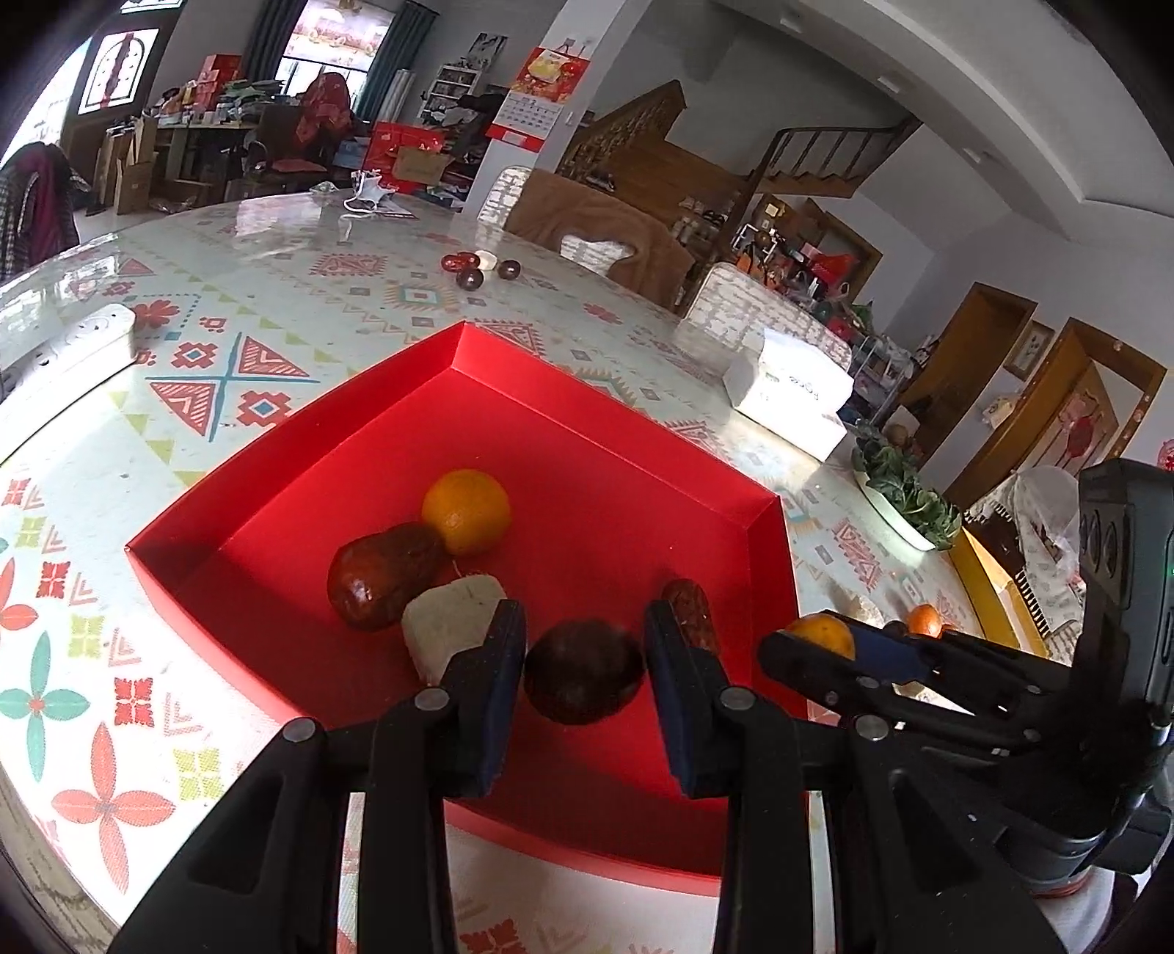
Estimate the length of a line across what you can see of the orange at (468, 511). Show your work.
Physical span ≈ 3.3 cm
Edge pixels: (441, 478), (495, 544)
Span in the image = √((495 − 441)² + (544 − 478)²) = 85 px
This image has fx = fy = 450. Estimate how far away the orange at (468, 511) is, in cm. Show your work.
Distance = focal length × physical span ÷ span in the image = 450 × 3.3 ÷ 85 = 17.5 cm
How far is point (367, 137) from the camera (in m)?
2.225
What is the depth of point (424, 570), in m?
0.139
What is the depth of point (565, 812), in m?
0.118
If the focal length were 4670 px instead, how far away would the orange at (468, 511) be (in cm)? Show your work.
Distance = focal length × physical span ÷ span in the image = 4670 × 3.3 ÷ 85 = 181.3 cm
